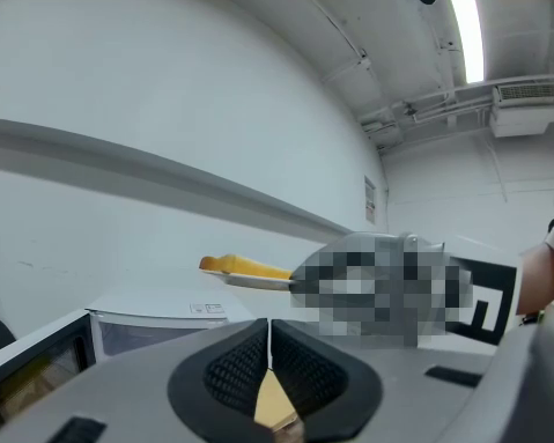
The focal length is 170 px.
Operator: How much further from the camera does the point at (357,147) appear to be than the point at (212,145)?
Robot: 1.34 m behind.
Operator: What's the depth to the point at (392,95)?
Robot: Its depth is about 1.82 m.
Operator: Given the point at (296,264) and the point at (192,220), return the one closer to the camera.
Robot: The closer one is the point at (192,220).
Operator: Calculate the distance from the point at (392,95) to the point at (192,220).
Robot: My estimate is 2.76 m.
Operator: Give me the range from the camera to the point at (397,258).
Robot: Roughly 0.13 m from the viewpoint.
Operator: How far does the camera sit from the point at (298,214)?
Robot: Roughly 1.30 m.
